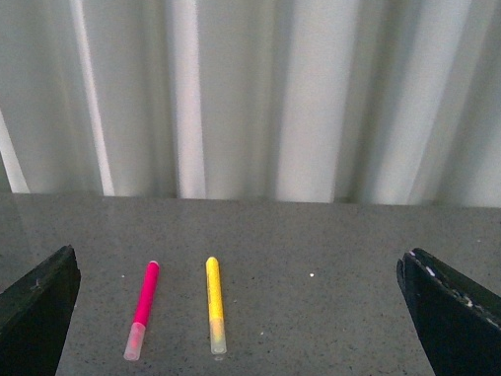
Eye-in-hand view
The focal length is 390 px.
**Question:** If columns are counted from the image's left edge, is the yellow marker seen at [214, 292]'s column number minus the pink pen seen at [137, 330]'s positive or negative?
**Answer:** Positive.

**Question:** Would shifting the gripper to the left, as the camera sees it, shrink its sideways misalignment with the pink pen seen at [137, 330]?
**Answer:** Yes.

